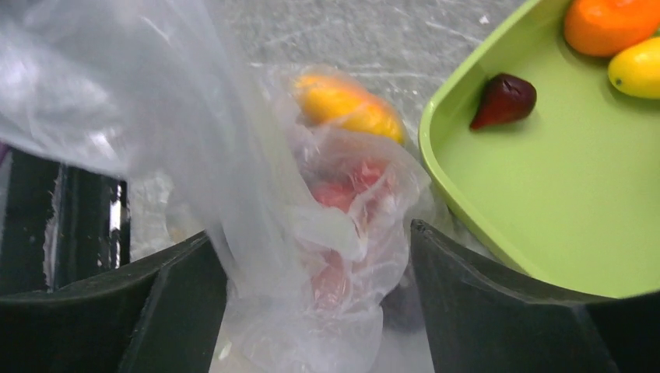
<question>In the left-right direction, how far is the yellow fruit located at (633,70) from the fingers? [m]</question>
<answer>0.296 meters to the right</answer>
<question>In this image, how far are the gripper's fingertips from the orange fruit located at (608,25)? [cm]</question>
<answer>roughly 37.7 centimeters</answer>
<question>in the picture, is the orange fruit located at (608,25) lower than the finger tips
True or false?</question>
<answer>false</answer>
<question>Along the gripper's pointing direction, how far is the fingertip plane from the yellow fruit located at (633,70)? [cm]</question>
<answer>roughly 21.5 centimeters</answer>
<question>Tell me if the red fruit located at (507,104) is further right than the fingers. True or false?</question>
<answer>true</answer>
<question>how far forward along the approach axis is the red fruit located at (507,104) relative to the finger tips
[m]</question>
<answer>roughly 0.183 meters</answer>
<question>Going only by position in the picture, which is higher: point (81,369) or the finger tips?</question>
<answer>the finger tips</answer>
